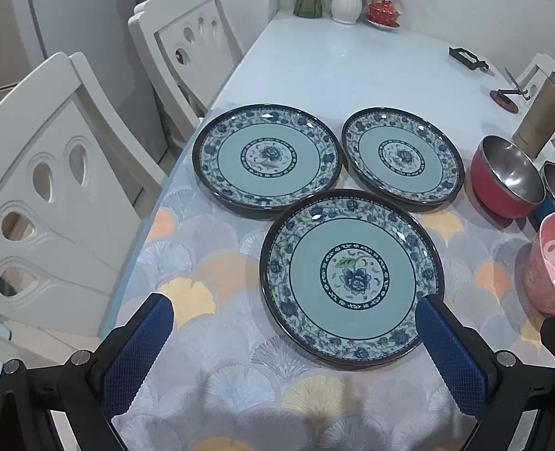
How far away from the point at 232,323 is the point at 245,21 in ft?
2.614

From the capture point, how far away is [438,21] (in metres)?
0.684

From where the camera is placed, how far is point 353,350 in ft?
0.706

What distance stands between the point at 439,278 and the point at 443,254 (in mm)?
45

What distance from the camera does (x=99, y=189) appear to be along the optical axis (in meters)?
0.341

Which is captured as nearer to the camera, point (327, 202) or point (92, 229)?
point (327, 202)

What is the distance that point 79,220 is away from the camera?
310 millimetres

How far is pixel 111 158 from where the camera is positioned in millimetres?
384

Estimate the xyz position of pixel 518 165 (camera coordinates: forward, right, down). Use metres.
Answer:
(0.301, 0.343, -0.082)

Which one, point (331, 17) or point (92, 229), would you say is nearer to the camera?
point (92, 229)

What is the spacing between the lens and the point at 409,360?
0.709 ft

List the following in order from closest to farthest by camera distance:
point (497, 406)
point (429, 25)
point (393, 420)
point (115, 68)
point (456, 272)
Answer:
point (497, 406), point (393, 420), point (456, 272), point (429, 25), point (115, 68)

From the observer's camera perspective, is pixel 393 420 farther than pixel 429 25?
No

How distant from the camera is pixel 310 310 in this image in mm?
241

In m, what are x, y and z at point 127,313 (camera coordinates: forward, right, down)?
(0.230, -0.137, 0.081)

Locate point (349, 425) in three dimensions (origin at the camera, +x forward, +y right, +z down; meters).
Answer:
(0.187, 0.056, 0.162)

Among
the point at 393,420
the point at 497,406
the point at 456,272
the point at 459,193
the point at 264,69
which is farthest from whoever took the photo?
the point at 264,69

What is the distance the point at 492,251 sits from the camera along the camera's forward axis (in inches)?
10.93

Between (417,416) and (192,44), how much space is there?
0.693 metres

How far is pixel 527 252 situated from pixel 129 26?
26.56 inches

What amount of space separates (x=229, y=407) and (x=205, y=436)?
0.034 metres

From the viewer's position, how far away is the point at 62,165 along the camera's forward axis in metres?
0.282

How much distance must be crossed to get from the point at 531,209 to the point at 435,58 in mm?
584
